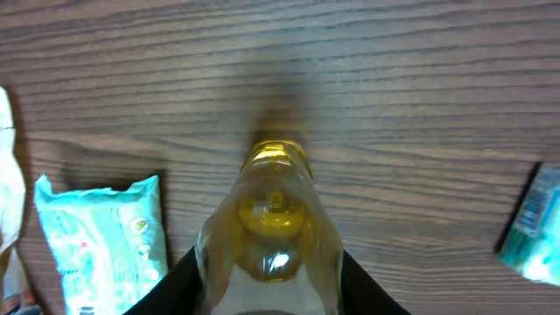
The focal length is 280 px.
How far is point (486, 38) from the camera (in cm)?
17.6
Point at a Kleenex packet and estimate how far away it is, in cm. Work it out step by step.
Pixel: (100, 222)
Endpoints: (51, 247), (164, 235)
Apparent size = √((164 − 51)² + (247 − 235)²) = 114 px
Actual size ≈ 7.1 cm
Distance from the camera = focal length × actual size ÷ apparent size = 280 × 7.1 ÷ 114 = 17.4 cm
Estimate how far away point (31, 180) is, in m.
0.204
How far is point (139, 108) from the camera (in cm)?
19.1
